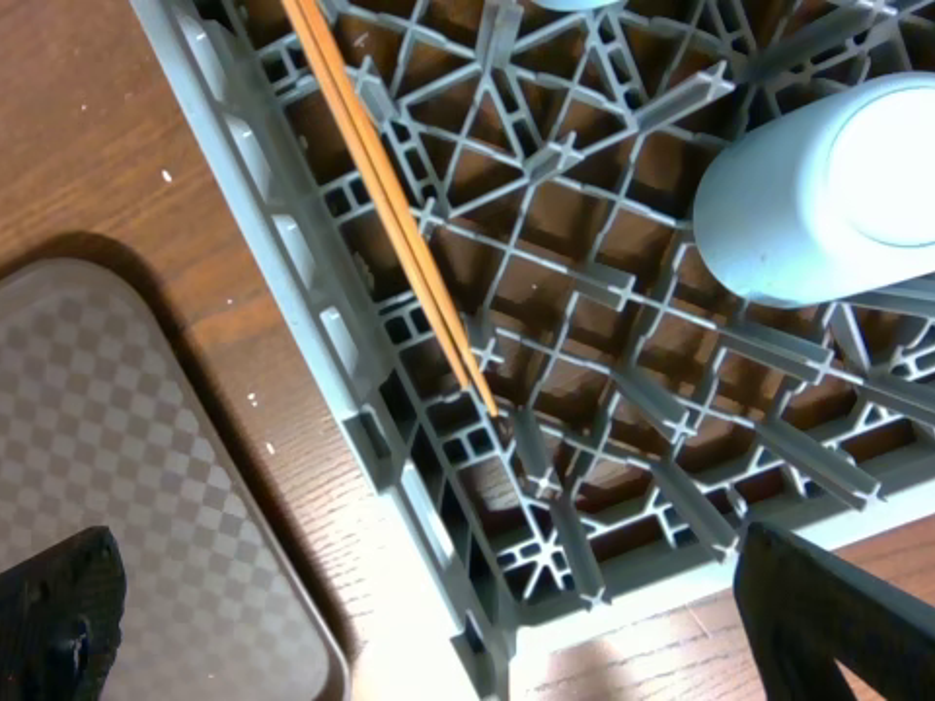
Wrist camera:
the thin wooden chopstick at pixel (x=445, y=333) lateral side = right
